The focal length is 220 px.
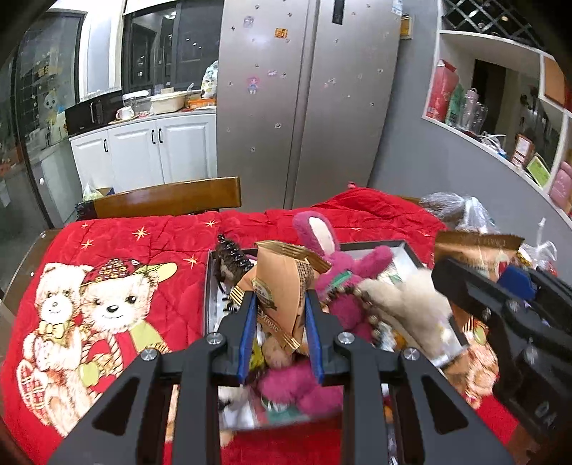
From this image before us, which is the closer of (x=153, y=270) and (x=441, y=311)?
(x=441, y=311)

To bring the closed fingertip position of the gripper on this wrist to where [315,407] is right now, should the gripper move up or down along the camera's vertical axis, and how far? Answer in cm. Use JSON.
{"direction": "down", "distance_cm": 10.9}

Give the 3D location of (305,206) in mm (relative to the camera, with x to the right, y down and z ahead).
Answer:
(151, -199, 1310)

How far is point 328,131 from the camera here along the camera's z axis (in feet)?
3.325

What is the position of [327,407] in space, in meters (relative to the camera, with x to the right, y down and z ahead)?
(0.040, 0.145, 0.145)

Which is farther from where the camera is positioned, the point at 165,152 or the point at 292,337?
the point at 165,152

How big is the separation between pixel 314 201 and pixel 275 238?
0.990m

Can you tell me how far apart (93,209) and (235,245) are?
1.459 feet

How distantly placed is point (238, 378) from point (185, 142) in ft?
5.160

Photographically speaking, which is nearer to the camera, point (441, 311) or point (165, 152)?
point (441, 311)

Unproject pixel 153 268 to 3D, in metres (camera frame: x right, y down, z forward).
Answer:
(-0.186, 0.042, 0.282)

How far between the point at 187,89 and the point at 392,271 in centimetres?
175.6

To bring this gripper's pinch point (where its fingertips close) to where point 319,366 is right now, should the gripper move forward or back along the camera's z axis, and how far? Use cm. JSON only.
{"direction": "back", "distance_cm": 6.2}

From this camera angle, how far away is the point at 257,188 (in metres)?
1.206

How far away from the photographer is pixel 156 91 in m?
1.306

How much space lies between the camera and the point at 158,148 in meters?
1.290

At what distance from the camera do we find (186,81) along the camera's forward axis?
133.5 cm

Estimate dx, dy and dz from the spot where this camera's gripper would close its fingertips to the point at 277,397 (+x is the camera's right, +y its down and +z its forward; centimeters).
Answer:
(-0.2, 10.1, 2.3)

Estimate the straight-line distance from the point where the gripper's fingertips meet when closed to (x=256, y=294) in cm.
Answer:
2.1

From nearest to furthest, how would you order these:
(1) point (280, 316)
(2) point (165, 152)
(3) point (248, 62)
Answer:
(1) point (280, 316), (3) point (248, 62), (2) point (165, 152)

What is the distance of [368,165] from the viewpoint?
3.831 feet

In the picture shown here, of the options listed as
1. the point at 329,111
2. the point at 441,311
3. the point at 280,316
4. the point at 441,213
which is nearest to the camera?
the point at 280,316

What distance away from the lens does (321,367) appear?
0.222ft

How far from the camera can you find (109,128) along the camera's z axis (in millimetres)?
1076

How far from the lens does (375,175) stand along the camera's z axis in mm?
1238

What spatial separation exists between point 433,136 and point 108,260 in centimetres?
118.5
